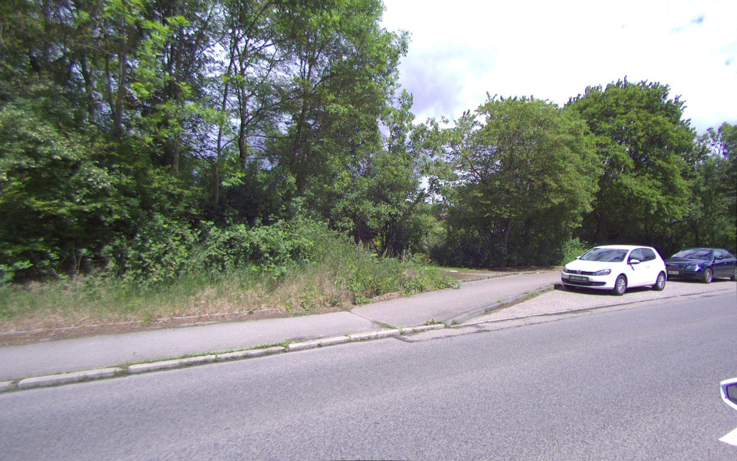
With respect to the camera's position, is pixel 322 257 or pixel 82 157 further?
pixel 322 257

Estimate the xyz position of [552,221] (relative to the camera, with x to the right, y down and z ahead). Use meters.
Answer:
(14.83, -0.89, 30.85)

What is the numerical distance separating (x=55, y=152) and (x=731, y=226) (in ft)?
184

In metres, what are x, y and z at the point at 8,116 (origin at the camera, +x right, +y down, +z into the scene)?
(-6.08, -1.88, 6.33)

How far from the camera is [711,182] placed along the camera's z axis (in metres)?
34.5

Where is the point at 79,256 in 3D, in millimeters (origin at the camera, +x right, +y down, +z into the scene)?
(-6053, 457, 7836)

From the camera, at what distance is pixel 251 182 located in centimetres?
1069

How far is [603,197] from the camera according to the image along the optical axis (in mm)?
30366

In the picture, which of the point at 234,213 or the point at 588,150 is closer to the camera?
the point at 234,213

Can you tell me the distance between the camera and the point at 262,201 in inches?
404

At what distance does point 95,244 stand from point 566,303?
36.4 ft

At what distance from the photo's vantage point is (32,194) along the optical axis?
6.96 m

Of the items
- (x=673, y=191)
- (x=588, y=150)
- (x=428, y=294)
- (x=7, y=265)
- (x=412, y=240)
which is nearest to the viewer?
(x=7, y=265)

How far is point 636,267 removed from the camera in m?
12.3

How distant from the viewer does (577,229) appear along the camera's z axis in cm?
3293

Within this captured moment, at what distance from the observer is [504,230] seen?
1038 inches

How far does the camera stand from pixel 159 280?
7.58 meters

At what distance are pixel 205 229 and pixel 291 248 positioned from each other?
2108mm

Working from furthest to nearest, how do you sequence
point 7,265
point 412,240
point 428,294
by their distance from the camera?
1. point 412,240
2. point 428,294
3. point 7,265

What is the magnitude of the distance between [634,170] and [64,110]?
35871 millimetres

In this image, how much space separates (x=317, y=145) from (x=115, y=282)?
7.26m

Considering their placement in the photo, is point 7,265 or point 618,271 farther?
point 618,271

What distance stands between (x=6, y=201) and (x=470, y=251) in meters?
23.2
